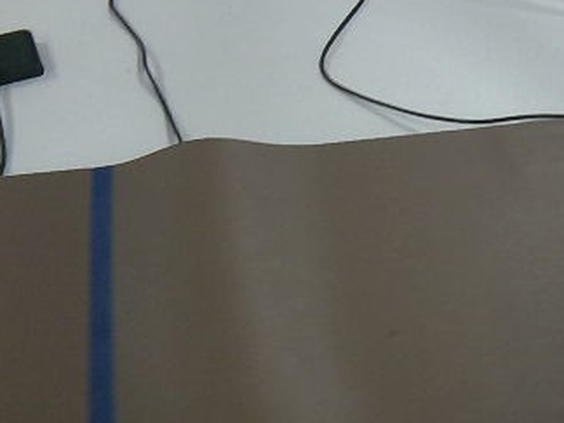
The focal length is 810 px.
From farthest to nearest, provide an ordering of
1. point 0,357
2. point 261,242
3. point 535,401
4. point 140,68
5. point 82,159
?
point 140,68, point 82,159, point 261,242, point 0,357, point 535,401

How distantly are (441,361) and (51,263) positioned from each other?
0.566ft

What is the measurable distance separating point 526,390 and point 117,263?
0.181 metres

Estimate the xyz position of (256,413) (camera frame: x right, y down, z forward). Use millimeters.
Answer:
(-10, 79, 316)

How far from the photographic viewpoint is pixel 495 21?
55.7cm

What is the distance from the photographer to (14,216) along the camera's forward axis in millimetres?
381

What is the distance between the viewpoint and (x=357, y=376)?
0.321 m

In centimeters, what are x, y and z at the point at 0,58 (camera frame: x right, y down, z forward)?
(-17.3, -9.5, 53.2)

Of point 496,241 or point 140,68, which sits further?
point 140,68

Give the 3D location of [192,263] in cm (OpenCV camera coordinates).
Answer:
(-3.9, 2.3, 36.0)

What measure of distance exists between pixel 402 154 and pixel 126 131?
0.179 metres

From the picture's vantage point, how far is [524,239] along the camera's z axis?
35.1 centimetres

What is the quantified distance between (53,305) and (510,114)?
27.7 centimetres

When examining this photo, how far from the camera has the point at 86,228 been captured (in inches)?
14.72

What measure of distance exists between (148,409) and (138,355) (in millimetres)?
24

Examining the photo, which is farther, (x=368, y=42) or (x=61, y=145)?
(x=368, y=42)

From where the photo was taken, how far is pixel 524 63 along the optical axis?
0.521 metres

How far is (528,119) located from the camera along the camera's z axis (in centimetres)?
46.6

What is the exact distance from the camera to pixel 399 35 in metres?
0.550

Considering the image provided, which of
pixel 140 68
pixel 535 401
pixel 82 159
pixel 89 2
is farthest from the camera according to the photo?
pixel 89 2

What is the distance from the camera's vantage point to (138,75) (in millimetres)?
532

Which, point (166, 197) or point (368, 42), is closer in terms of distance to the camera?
point (166, 197)

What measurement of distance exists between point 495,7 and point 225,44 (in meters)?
0.193
